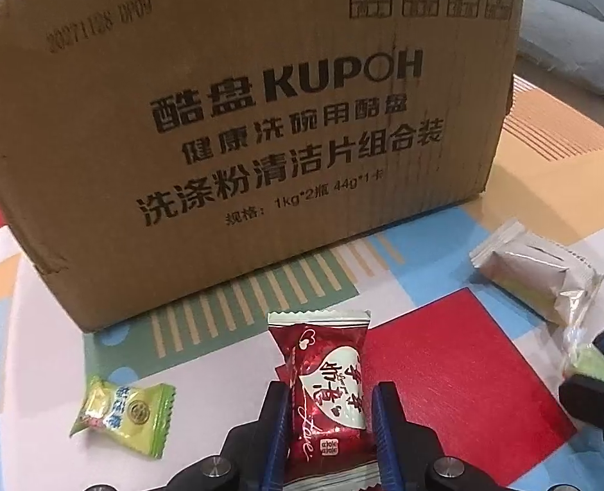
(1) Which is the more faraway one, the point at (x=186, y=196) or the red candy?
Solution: the point at (x=186, y=196)
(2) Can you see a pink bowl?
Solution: no
